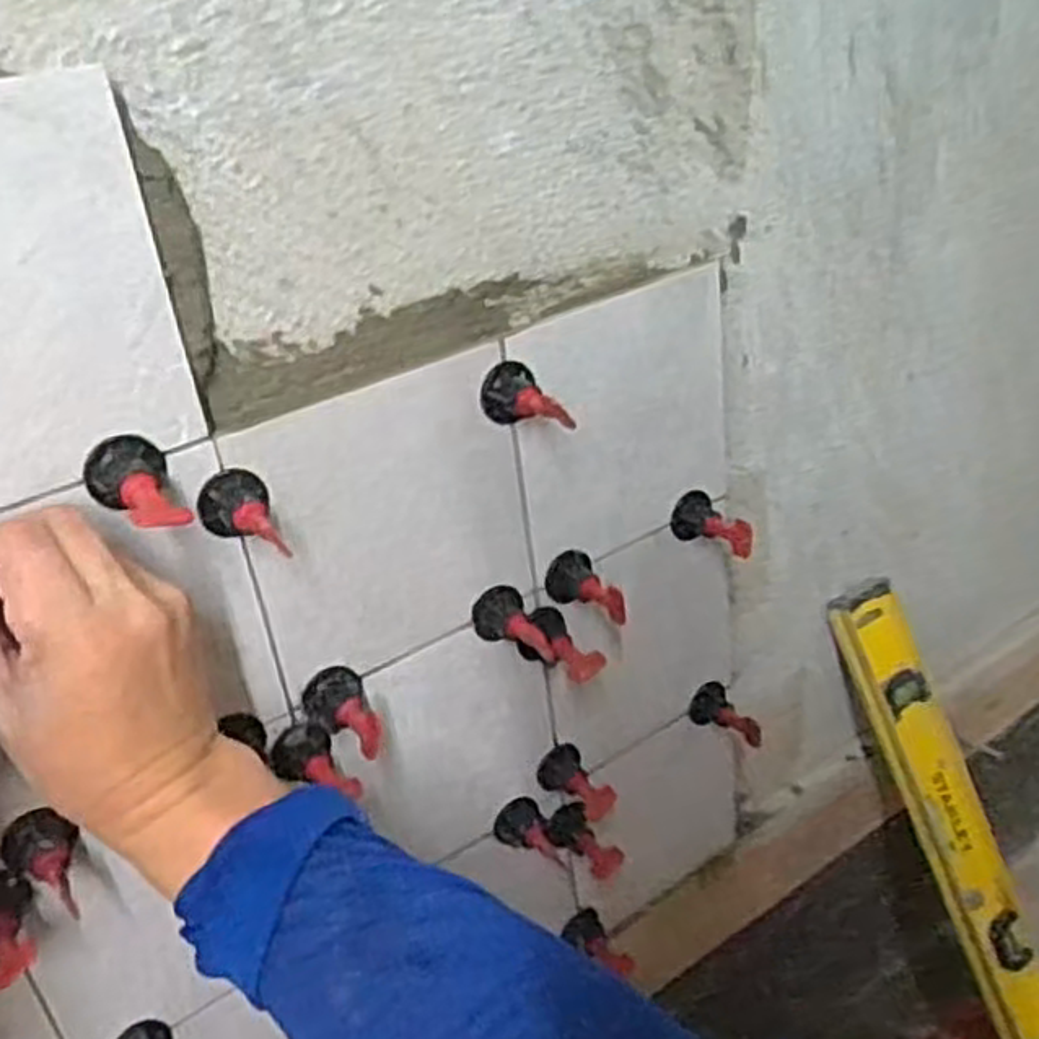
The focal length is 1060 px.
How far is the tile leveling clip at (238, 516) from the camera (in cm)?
44.8
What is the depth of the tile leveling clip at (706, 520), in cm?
63.1
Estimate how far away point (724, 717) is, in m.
0.700
